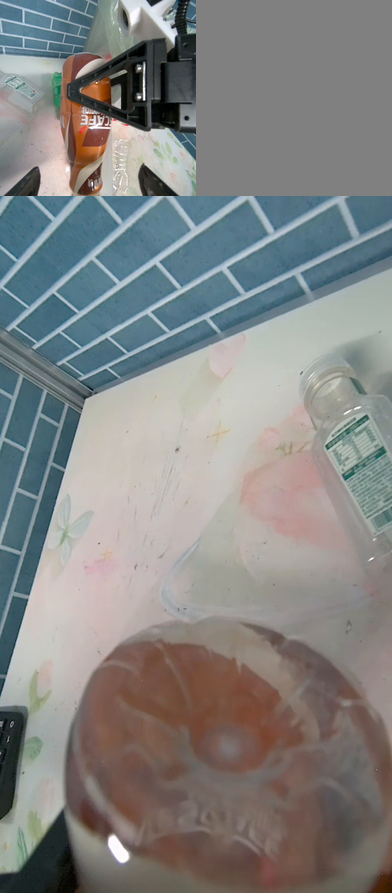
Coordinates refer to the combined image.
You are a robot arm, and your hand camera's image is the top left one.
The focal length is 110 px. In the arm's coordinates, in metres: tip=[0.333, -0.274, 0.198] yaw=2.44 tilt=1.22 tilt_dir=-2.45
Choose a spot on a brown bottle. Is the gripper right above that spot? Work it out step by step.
Brown bottle: pixel (85, 119)
Where the gripper would land: (78, 176)
Offset right in the image ≈ -0.009 m, after correcting for the viewing angle (in raw pixels, the point is right of the landing spot)
Offset up in the image ≈ 0.040 m
Image right, in the arm's axes = (cos(yaw), sin(yaw)) = (cos(2.44), sin(2.44)) = (-0.764, 0.645)
Image up, in the arm's axes = (-sin(yaw), cos(yaw)) = (-0.645, -0.764)
Move = offset right × image right + offset up × image up = -0.009 × (-0.764, 0.645) + 0.040 × (-0.645, -0.764) = (-0.019, -0.036) m
Target = tip + move = (0.333, -0.274) + (-0.019, -0.036) = (0.314, -0.310) m
Length of the move = √((-0.019)² + (-0.036)²) = 0.041 m
Lined up (within 0.02 m)? 0.041 ≥ 0.02, so no
